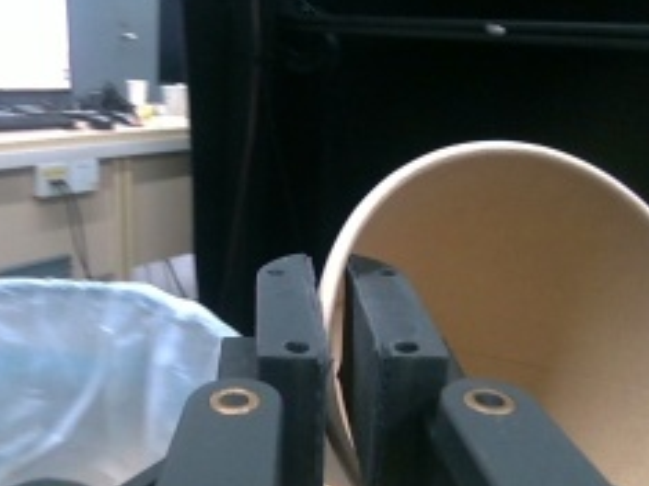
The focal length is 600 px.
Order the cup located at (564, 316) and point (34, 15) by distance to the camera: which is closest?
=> cup located at (564, 316)
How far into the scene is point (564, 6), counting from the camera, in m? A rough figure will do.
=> 1.18
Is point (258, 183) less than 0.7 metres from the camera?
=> no
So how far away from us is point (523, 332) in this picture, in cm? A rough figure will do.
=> 17
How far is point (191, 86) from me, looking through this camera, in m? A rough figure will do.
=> 1.48
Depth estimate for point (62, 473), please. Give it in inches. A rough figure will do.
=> 13
